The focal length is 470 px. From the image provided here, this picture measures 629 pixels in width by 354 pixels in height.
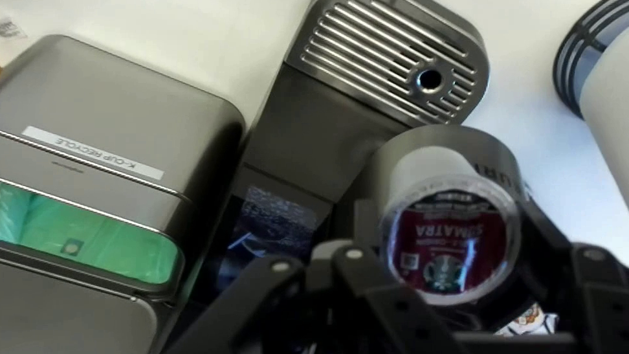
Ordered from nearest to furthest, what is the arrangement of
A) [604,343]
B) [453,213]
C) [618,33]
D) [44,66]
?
[604,343] → [453,213] → [618,33] → [44,66]

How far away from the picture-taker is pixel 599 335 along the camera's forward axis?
83 mm

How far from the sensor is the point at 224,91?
1.904 feet

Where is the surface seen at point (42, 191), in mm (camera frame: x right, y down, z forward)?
(-222, 12, 411)

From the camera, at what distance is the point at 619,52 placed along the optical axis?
1.368ft

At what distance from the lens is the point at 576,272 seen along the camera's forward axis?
0.112 metres

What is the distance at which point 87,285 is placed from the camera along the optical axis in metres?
0.495

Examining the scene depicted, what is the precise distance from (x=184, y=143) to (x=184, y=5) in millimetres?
147

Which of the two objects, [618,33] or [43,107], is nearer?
[618,33]

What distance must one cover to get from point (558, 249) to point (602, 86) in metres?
0.374

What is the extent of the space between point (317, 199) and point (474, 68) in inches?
8.77

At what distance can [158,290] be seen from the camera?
493 millimetres

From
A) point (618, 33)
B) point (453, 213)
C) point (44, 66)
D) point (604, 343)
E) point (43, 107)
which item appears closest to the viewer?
point (604, 343)

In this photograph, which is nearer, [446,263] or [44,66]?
[446,263]

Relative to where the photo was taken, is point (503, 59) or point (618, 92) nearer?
point (618, 92)

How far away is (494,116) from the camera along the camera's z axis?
546 millimetres

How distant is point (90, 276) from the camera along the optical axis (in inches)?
19.44

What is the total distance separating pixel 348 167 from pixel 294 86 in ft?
0.358

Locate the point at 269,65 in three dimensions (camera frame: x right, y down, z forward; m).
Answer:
(-0.050, -0.126, 0.547)

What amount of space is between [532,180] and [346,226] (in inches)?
14.88

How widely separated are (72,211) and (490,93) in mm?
472

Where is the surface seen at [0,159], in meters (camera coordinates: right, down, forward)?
(-0.259, -0.014, 0.418)

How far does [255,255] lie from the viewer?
0.320m
